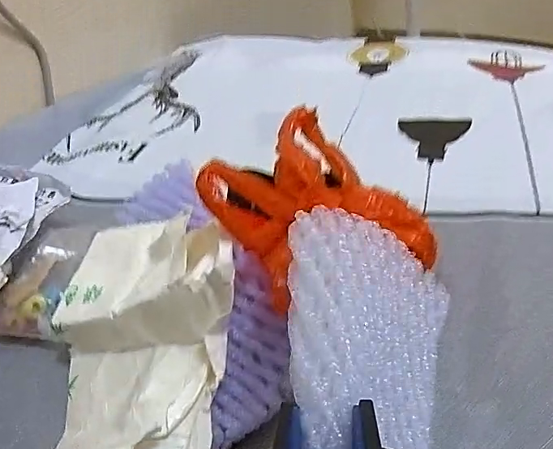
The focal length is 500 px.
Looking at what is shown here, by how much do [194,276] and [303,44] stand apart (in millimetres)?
432

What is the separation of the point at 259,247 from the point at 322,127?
219 mm

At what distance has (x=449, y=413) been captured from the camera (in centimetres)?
17.0

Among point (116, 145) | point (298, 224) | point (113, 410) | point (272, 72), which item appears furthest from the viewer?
point (272, 72)

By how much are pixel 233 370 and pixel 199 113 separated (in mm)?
318

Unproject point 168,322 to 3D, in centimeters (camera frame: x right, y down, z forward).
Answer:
(-4.3, 3.8, 19.1)

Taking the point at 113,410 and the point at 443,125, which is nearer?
the point at 113,410

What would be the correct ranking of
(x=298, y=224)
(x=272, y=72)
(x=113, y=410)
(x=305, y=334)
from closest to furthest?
1. (x=305, y=334)
2. (x=298, y=224)
3. (x=113, y=410)
4. (x=272, y=72)

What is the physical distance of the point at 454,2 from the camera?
1.333 metres

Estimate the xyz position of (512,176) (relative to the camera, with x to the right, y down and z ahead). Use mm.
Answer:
(146, -34, 287)

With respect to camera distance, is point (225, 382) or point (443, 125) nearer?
point (225, 382)

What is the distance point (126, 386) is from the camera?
0.193m

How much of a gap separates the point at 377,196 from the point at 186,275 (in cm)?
9.0

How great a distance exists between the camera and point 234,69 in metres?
0.515

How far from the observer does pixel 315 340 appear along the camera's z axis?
13.3 centimetres

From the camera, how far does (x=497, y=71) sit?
42.7 cm

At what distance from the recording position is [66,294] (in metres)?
0.218

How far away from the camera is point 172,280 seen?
18.6 cm

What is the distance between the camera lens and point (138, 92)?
538mm

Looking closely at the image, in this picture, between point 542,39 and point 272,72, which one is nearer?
point 272,72

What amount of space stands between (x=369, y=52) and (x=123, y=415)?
442 mm

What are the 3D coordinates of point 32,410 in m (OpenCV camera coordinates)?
(-0.121, 0.085, 0.208)

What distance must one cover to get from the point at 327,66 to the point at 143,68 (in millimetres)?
238
